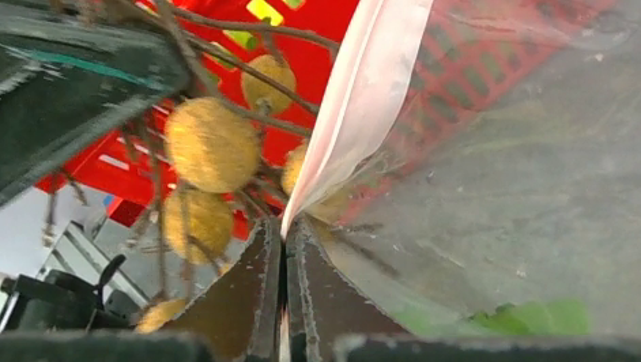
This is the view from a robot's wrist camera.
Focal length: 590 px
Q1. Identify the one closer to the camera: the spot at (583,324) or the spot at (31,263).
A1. The spot at (583,324)

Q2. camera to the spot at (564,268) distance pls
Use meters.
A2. Approx. 0.342 m

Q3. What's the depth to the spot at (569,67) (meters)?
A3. Approx. 0.368 m

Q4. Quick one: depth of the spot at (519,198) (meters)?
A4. Approx. 0.367 m

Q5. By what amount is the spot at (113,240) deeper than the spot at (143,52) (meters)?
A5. Approx. 0.567 m

